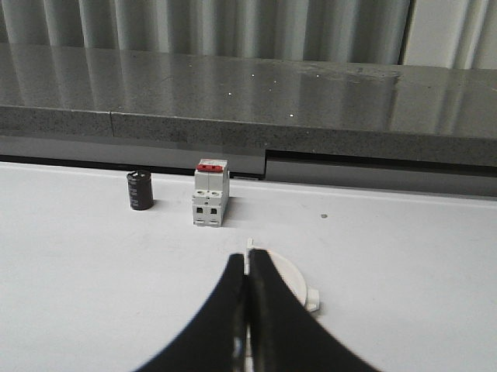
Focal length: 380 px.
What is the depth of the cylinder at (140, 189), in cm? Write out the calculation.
True size ≈ 5.3 cm
Edge pixels: (138, 170), (143, 209)
Apparent size = √((143 - 138)² + (209 - 170)²) = 39 px
Depth = focal length · true size / apparent size = 380 · 5.3 / 39 = 51.6 cm
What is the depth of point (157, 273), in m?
0.399
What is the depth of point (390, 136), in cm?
53.9
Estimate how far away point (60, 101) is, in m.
0.614
